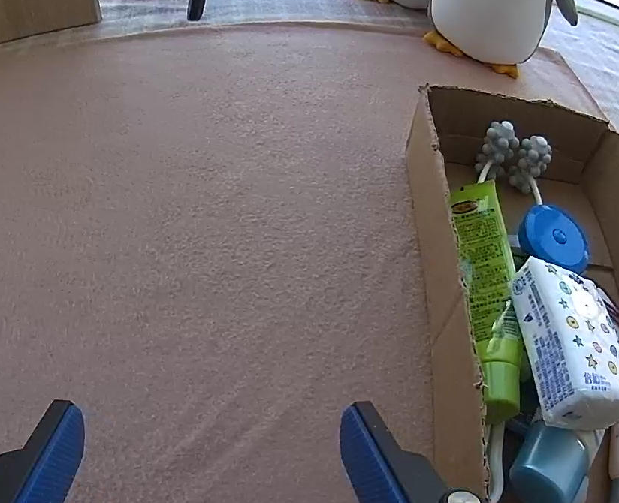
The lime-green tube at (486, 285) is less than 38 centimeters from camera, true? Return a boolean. True
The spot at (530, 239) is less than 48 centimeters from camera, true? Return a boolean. True
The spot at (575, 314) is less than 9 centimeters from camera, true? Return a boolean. False
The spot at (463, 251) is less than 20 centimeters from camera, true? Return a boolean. False
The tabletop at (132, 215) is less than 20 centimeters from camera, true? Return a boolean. False
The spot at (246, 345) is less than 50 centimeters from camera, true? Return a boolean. True
